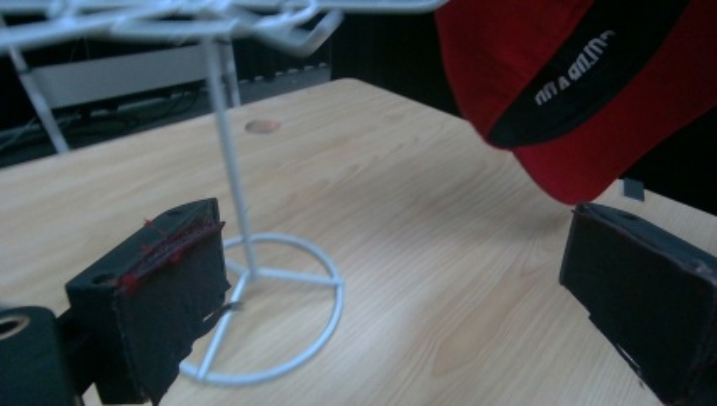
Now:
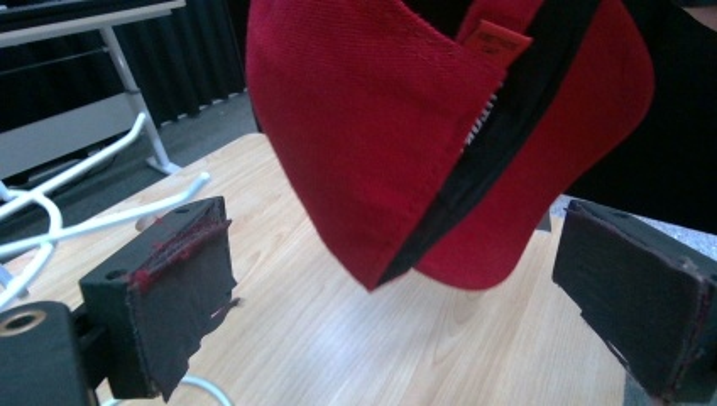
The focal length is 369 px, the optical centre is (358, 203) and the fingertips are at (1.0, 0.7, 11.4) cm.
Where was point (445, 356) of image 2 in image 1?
[533, 271]
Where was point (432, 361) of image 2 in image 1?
[520, 272]
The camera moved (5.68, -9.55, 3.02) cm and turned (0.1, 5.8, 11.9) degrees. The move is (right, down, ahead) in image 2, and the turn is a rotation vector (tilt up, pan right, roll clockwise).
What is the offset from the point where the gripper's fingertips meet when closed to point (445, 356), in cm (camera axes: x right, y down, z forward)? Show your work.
Match in image 1: (533, 271)
Lens distortion: small
With the camera's turn undone = (533, 271) rotated by (-0.1, -5.8, -11.9) degrees = (499, 237)
Disparity in y = 237 - 356 = -119 px
Pixels from centre = 237 - 203 = 34 px
Depth = (focal length × move down - pixels from centre × move ahead) / disparity = (369 × (-9.55) - 34 × 3.02) / (-119) = (-3523.95 - 102.68) / (-119) = -3626.63 / (-119) = 30.5 cm
Right of the camera = (x - centre x) × depth / focal length = (445 - 358) × 30.5 / 369 = 7.2 cm
Down from the camera = (y - centre y) × depth / focal length = (356 - 203) × 30.5 / 369 = 12.6 cm
Offset = (right, down, depth) - fingertips = (7.2, 12.6, 30.5) - (1.0, 0.7, 11.4) = (6.2, 11.9, 19.1) cm
Between the fingers? no
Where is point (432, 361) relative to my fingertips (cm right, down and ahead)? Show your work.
Match in image 1: (520, 272)
Lens distortion: small
With the camera's turn undone = (520, 272) rotated by (-0.1, -5.8, -11.9) degrees = (488, 240)
Disparity in y = 240 - 361 = -121 px
Pixels from centre = 240 - 203 = 37 px
Depth = (focal length × move down - pixels from centre × move ahead) / disparity = (369 × (-9.55) - 37 × 3.02) / (-121) = (-3523.95 - 111.74) / (-121) = -3635.69 / (-121) = 30.0 cm
Right of the camera = (x - centre x) × depth / focal length = (432 - 358) × 30.0 / 369 = 6.0 cm
Down from the camera = (y - centre y) × depth / focal length = (361 - 203) × 30.0 / 369 = 12.8 cm
Offset = (right, down, depth) - fingertips = (6.0, 12.8, 30.0) - (1.0, 0.7, 11.4) = (5.0, 12.1, 18.6) cm
Between the fingers? no
